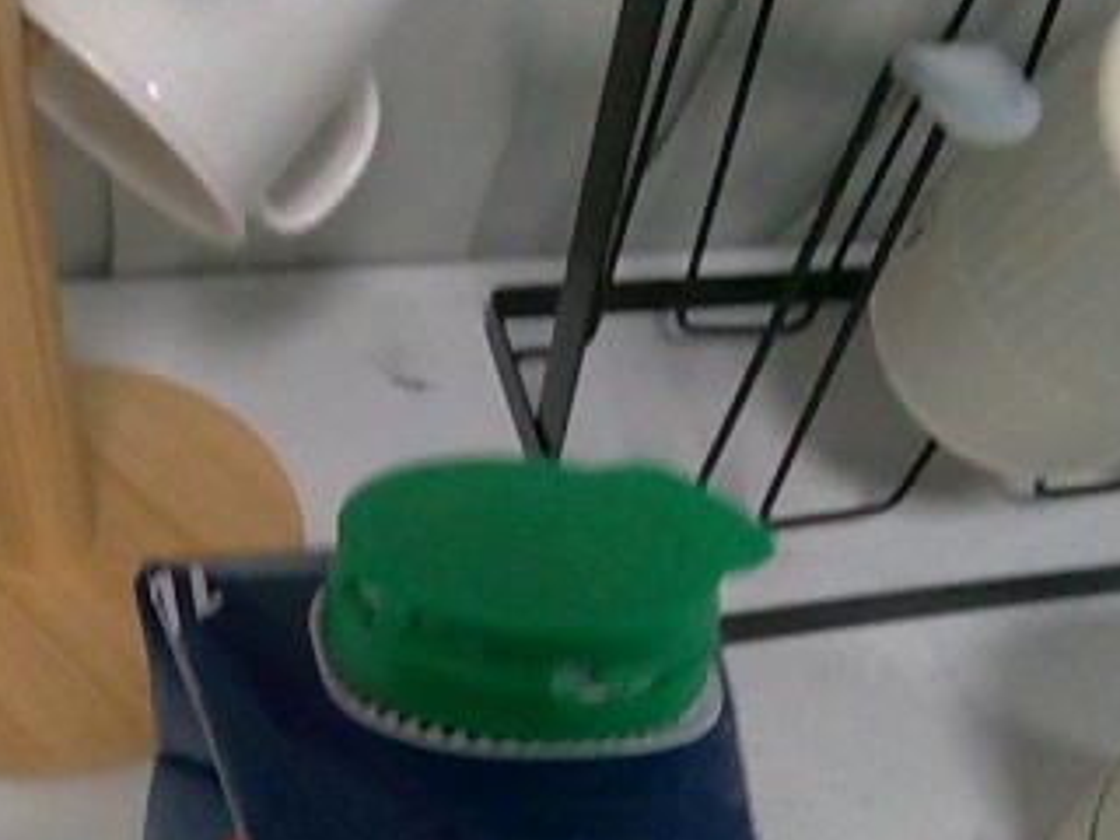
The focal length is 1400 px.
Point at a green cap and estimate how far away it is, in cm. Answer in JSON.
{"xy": [509, 596], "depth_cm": 10.0}
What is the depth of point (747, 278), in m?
0.43
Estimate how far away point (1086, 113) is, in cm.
24.9
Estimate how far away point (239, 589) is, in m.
0.12
